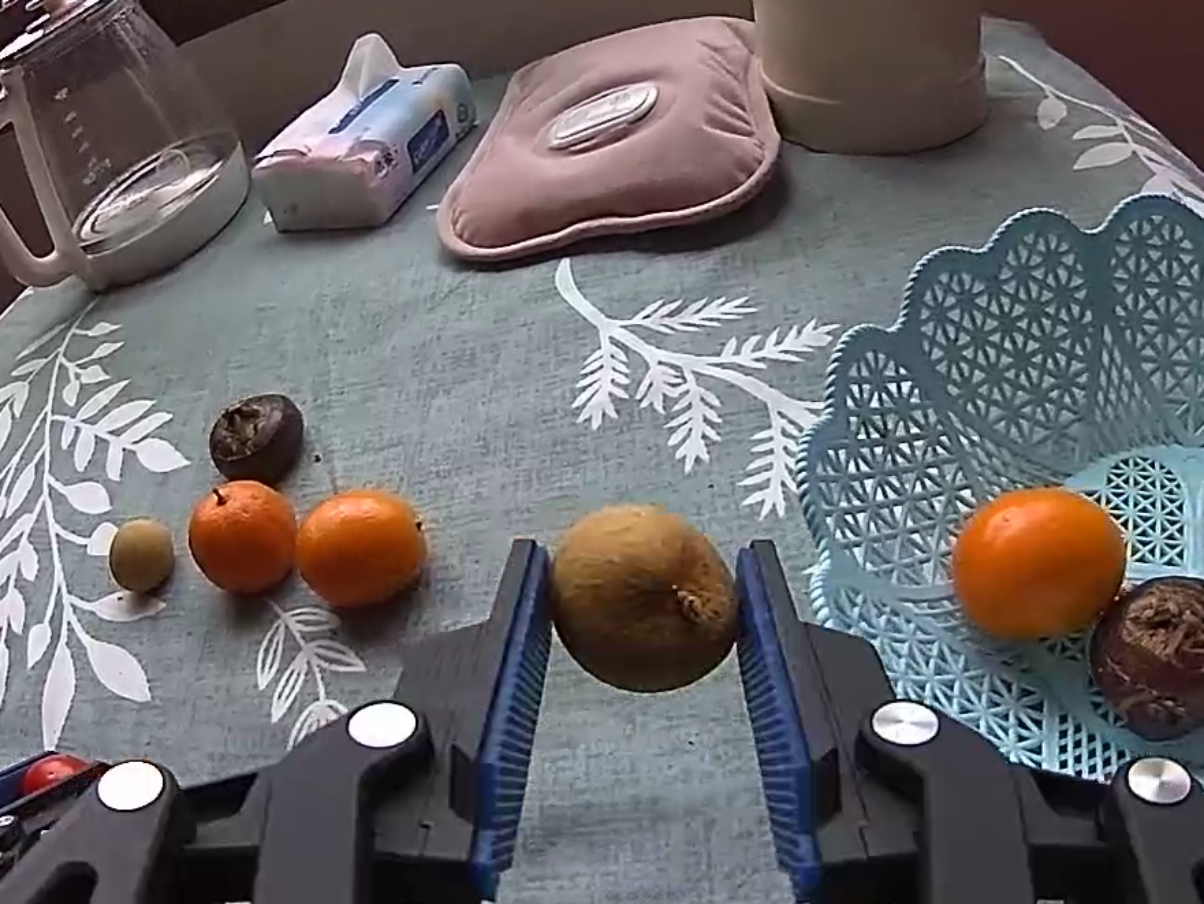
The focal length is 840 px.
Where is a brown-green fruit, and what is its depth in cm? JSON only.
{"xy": [642, 614], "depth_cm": 10.9}
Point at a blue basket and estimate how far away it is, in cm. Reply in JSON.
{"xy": [1193, 311], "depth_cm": 22.8}
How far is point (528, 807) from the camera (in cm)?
18.8
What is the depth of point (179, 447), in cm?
33.9
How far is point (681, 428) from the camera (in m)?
0.28
